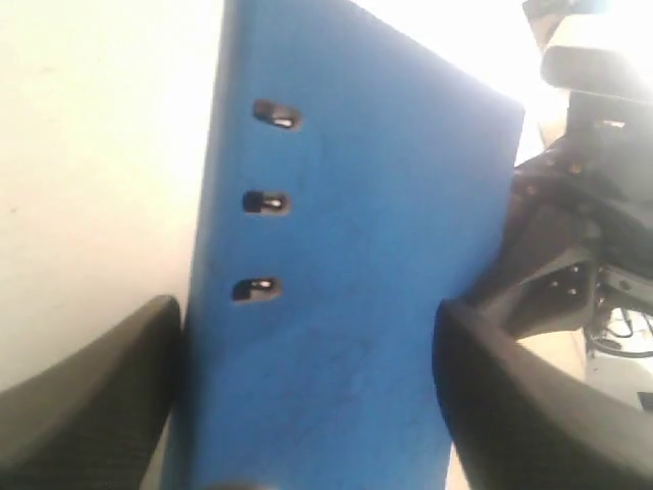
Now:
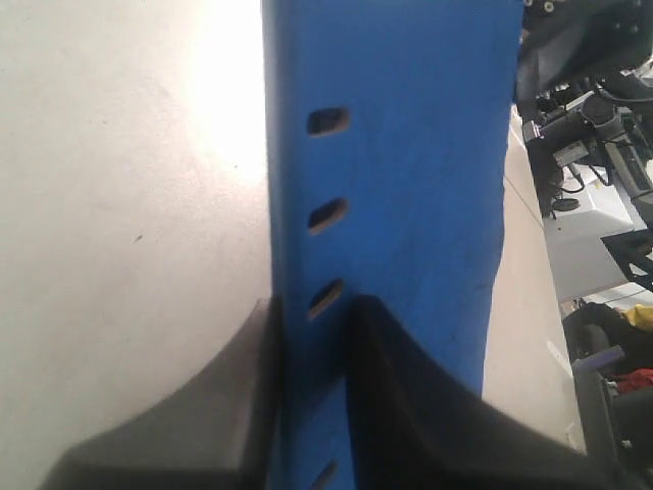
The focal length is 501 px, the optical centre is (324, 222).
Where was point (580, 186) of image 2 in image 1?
[628, 332]
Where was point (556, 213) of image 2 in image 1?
[596, 353]
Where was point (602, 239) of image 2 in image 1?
[639, 393]
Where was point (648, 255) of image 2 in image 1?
out of view
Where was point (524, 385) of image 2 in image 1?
out of view
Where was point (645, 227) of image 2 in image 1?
out of view
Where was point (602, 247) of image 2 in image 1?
[637, 401]
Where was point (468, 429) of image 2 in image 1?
on the gripper
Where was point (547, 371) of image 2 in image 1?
out of view
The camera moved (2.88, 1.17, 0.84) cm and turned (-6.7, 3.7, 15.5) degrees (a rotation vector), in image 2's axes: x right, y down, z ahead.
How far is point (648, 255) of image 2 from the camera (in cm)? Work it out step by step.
In image 1: out of view, so can't triangulate
Estimated depth: about 103.9 cm
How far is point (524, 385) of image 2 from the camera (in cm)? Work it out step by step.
In image 1: out of view, so can't triangulate
Estimated depth: about 40.0 cm
